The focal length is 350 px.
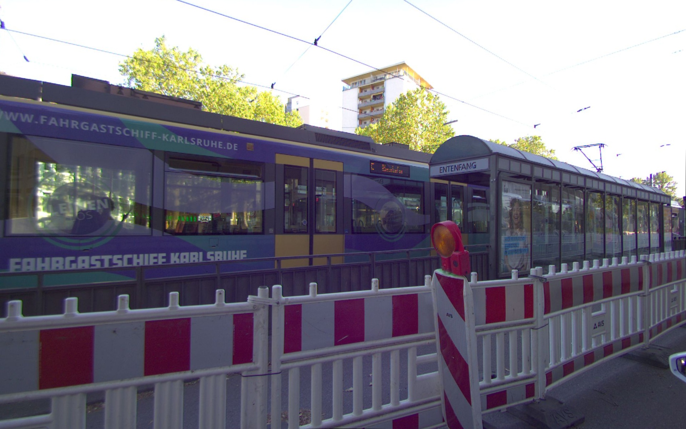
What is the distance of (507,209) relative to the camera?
7.00 metres

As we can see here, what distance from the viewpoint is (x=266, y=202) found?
21.1 ft

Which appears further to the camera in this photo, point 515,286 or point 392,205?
point 392,205

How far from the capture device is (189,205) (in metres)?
5.63

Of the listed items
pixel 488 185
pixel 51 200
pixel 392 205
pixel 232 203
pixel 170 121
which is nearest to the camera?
pixel 51 200

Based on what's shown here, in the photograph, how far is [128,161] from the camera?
5.16 metres

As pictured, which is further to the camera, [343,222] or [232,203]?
[343,222]

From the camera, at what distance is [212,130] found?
5855mm

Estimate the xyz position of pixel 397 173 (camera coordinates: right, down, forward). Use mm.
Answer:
(1216, -998, 8331)

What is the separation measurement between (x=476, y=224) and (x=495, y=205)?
364 cm

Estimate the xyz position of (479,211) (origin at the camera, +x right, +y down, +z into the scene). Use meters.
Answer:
(3.88, -0.15, 10.20)

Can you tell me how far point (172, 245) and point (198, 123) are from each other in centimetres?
201

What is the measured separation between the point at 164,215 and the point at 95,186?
0.95m

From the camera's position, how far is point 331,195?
7.24m

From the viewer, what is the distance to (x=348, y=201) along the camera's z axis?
7.44 metres

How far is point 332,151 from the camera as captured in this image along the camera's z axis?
23.9ft

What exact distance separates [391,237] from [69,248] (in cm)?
587

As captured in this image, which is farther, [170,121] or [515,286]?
[515,286]

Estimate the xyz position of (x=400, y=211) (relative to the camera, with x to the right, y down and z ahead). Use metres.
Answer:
(1.30, -0.13, 8.34)

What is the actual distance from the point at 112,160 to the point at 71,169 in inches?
19.3

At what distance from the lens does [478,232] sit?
10127mm

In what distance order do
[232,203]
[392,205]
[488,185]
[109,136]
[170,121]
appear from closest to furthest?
[109,136] < [170,121] < [232,203] < [488,185] < [392,205]

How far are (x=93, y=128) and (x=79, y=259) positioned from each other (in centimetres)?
175
